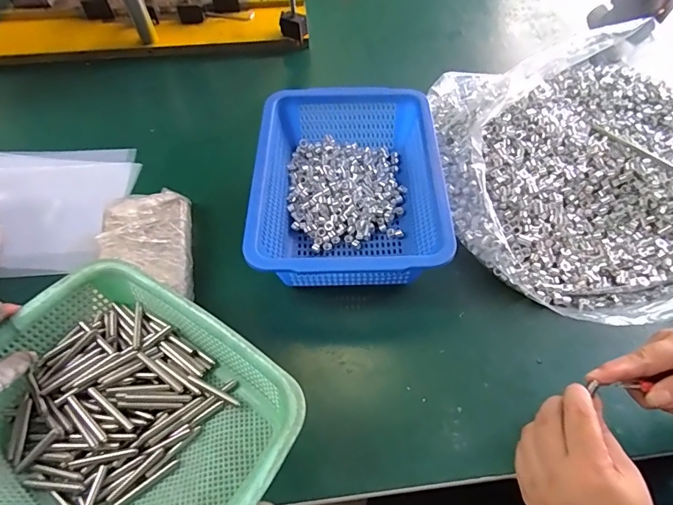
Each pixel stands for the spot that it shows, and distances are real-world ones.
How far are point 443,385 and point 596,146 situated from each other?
0.409 meters

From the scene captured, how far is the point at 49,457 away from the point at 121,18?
879 mm

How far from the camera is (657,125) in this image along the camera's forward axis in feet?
2.050

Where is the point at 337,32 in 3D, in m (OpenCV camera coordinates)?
(0.003, -0.464, 0.932)

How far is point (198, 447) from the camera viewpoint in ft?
1.392

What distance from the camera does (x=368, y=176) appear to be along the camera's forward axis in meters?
0.647

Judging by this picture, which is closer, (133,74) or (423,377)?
(423,377)

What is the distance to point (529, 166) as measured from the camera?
604 millimetres

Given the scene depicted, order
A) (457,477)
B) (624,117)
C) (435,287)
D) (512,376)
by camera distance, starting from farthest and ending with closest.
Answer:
1. (624,117)
2. (435,287)
3. (512,376)
4. (457,477)

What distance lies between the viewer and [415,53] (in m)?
0.897

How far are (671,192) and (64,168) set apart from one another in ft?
2.922

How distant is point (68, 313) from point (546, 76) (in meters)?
0.728

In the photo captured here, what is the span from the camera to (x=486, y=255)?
1.855 ft

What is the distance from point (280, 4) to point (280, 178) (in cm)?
51.6

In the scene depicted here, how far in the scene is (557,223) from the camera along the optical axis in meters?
0.573

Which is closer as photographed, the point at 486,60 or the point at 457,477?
the point at 457,477

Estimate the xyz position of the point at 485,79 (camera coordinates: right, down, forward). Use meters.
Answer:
(0.258, -0.298, 0.750)

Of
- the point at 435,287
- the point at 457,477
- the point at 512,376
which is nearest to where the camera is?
the point at 457,477

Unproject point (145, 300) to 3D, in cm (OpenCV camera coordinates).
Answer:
(-20.9, 5.3, 49.6)

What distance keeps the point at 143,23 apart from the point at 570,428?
97.3 cm

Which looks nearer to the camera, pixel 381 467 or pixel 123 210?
pixel 381 467

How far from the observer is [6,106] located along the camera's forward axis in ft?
2.846

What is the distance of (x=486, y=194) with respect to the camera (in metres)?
0.589
